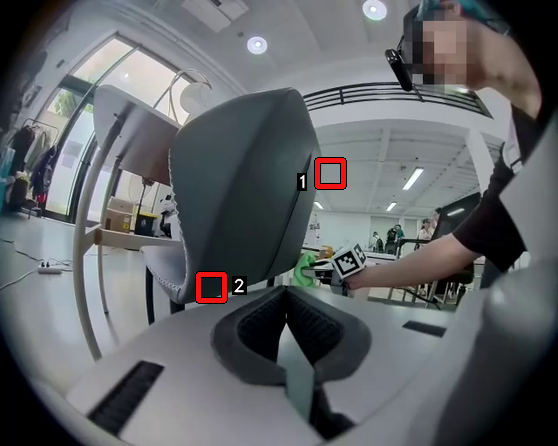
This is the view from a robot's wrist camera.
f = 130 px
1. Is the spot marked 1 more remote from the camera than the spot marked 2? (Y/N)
Y
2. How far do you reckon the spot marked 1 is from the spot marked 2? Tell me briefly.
Somewhere around 4.236m.
